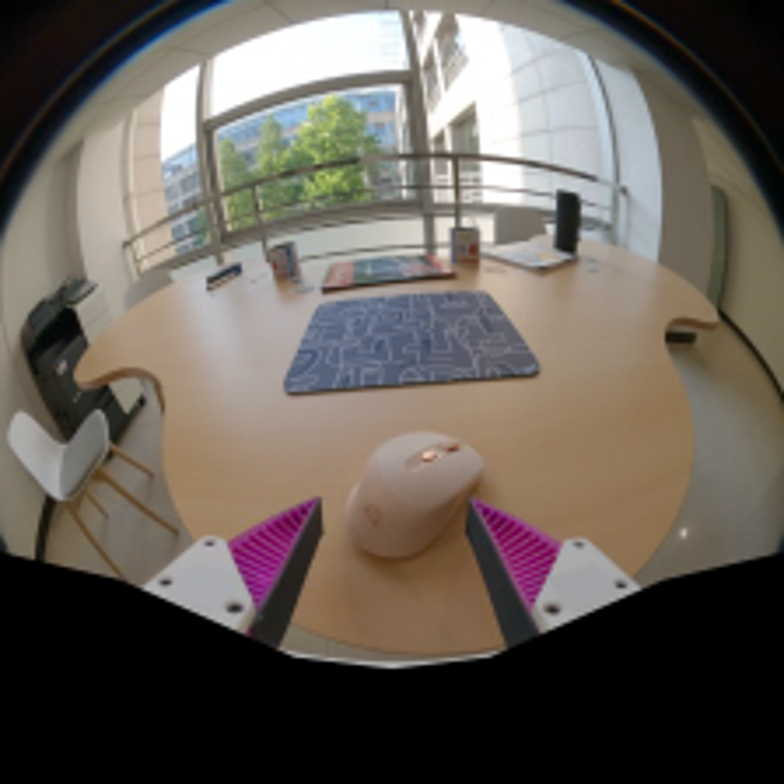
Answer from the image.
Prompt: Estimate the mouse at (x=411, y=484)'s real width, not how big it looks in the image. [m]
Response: roughly 0.065 metres

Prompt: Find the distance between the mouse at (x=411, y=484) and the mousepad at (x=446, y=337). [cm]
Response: roughly 25.4 centimetres

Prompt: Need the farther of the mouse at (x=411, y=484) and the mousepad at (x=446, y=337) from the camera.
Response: the mousepad

